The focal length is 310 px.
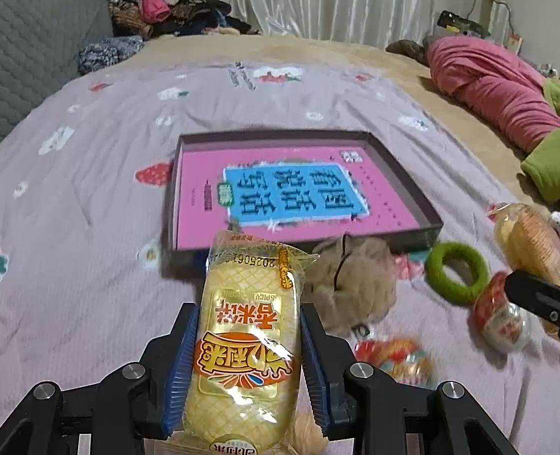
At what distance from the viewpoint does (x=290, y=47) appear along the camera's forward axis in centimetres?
114.9

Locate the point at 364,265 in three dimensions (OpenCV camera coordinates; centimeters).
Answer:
(6.9, 3.0, 24.5)

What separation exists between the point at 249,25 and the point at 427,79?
142.9 centimetres

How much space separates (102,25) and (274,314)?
1.63 m

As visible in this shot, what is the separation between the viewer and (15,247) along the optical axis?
0.26 meters

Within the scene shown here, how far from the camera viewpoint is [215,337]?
0.337 feet

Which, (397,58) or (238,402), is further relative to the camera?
(397,58)

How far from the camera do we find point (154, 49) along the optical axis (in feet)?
3.65

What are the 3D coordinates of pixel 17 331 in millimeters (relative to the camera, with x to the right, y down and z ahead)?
(-237, 95, 194)

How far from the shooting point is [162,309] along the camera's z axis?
24.9 cm

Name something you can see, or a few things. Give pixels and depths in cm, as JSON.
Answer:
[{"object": "yellow snack pack", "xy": [243, 349], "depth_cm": 10.1}, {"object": "strawberry-print bedspread", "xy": [55, 199], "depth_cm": 32.9}]

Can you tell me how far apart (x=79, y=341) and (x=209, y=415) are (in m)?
0.19

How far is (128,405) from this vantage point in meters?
0.06

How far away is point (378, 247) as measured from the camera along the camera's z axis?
286 millimetres

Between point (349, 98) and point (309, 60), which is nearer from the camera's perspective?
point (349, 98)

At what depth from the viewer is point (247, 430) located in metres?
0.08

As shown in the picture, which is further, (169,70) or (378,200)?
(169,70)

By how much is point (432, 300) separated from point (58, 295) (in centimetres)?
36.5
